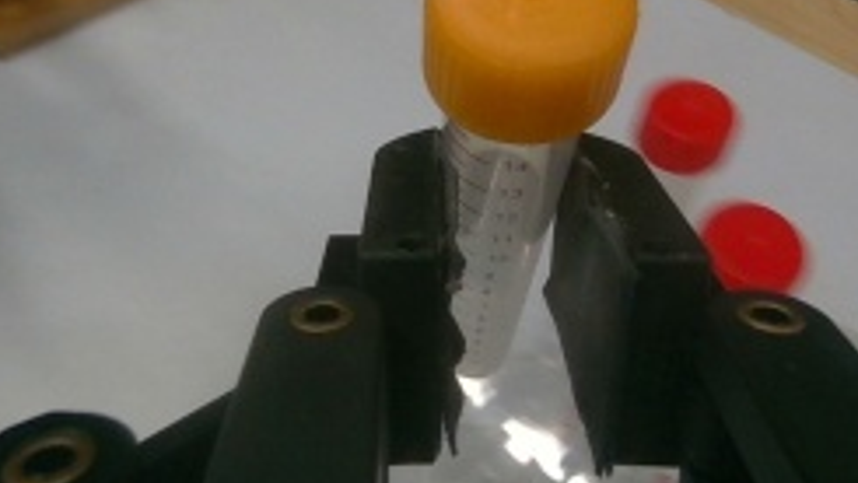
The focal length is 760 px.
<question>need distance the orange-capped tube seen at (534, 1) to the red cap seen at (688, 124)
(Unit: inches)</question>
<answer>~4.6 in</answer>
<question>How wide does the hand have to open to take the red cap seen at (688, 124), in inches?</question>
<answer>~0.7 in</answer>
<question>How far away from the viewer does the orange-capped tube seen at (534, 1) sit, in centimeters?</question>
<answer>~5.7 cm</answer>
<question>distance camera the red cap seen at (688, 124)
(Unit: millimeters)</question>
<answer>~163 mm</answer>
